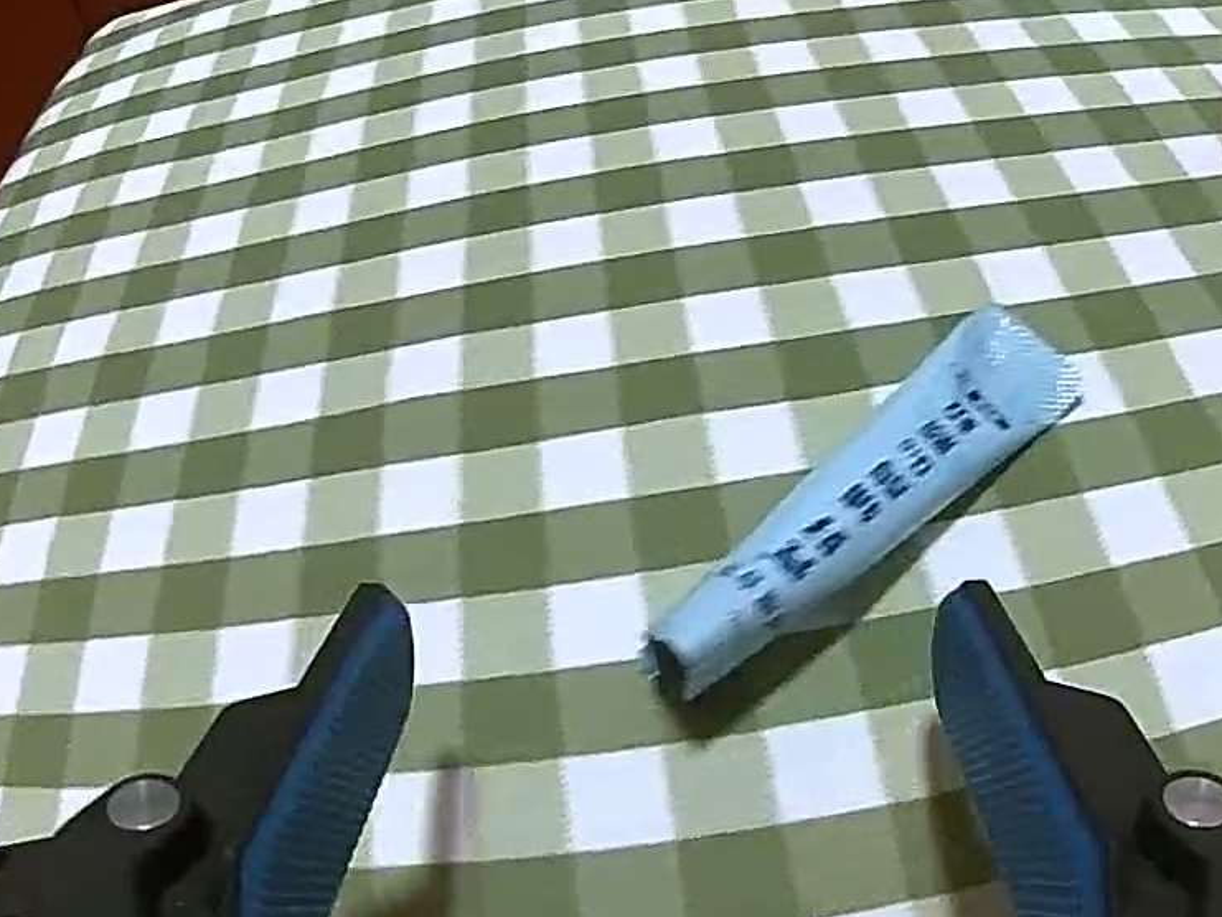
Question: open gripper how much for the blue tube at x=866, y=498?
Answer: 1.7 cm

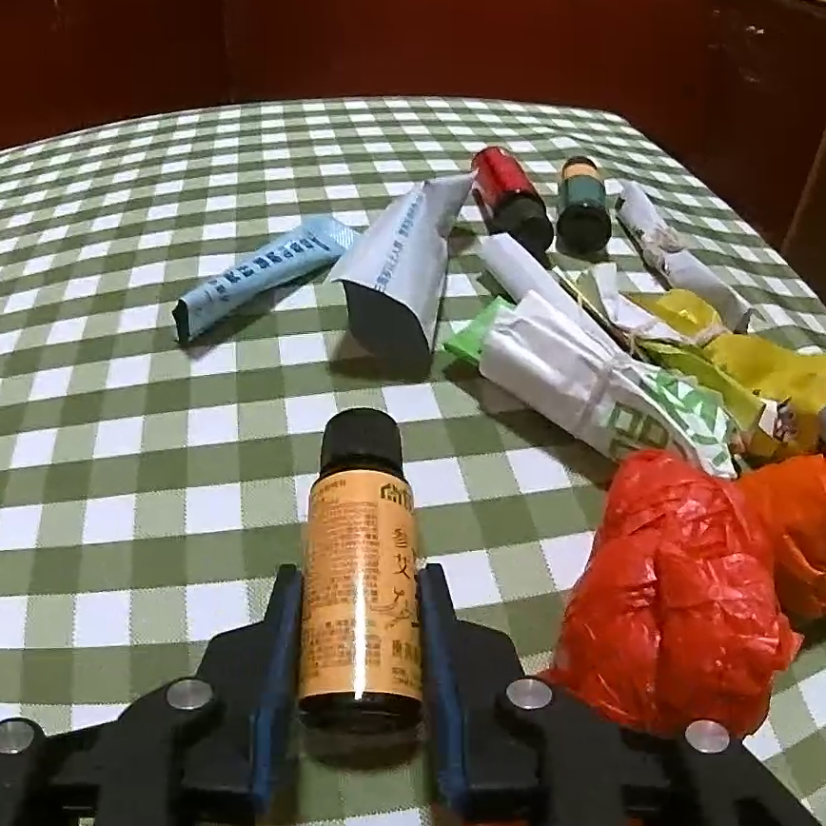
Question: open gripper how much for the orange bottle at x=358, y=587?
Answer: 2.2 cm

